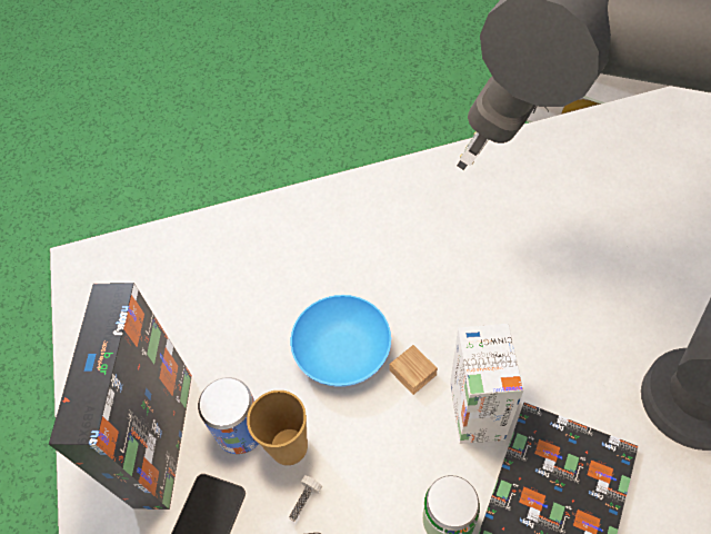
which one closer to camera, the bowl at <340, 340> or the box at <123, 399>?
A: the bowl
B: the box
B
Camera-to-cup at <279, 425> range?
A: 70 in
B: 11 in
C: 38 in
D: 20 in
C
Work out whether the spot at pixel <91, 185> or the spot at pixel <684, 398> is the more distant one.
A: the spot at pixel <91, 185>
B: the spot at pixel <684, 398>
A
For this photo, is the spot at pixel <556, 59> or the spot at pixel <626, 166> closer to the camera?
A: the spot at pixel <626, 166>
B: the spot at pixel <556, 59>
B
